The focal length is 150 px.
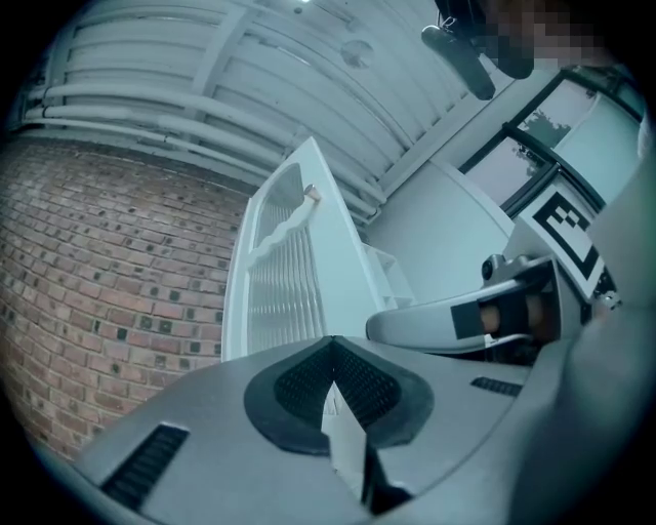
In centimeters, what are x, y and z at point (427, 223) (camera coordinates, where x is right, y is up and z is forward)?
(84.8, 33.5, 119.6)

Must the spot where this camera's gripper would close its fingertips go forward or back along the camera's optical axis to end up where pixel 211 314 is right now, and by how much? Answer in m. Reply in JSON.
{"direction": "forward", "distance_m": 0.366}

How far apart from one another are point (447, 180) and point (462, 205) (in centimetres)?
28.9

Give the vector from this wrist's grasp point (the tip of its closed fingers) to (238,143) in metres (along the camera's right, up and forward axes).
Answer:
(-0.575, 0.785, 0.623)

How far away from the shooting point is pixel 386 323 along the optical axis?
0.316ft

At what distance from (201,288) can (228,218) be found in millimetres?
423

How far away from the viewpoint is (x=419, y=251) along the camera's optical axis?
1220mm

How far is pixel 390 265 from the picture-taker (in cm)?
105.7

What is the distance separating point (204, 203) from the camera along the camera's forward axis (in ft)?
2.258

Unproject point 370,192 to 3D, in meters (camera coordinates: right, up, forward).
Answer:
(0.342, 0.591, 1.232)

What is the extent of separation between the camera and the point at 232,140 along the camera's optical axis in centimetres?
70.9

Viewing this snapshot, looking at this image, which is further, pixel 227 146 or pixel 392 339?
pixel 227 146

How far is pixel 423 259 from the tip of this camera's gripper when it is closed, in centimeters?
131.9

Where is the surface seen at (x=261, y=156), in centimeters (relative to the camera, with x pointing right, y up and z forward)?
(-43.9, 67.6, 83.4)

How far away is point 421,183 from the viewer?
128.3cm

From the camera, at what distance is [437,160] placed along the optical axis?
1.152 meters

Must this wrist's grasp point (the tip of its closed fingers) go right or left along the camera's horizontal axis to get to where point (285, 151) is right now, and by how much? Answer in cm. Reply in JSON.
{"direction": "left", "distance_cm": 31.1}

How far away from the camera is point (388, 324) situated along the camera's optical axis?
0.095 metres

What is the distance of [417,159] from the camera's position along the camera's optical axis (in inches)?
47.87

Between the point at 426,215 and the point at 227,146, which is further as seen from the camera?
the point at 426,215

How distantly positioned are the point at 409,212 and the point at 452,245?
1.711 ft

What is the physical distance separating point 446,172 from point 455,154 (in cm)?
31.3

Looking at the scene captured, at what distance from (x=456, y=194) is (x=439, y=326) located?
148.4cm

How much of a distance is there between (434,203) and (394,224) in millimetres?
428

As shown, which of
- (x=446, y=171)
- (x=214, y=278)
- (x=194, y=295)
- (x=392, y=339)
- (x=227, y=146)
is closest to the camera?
(x=392, y=339)

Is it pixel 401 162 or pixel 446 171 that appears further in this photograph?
pixel 401 162

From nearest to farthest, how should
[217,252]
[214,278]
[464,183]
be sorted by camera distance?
[214,278]
[217,252]
[464,183]
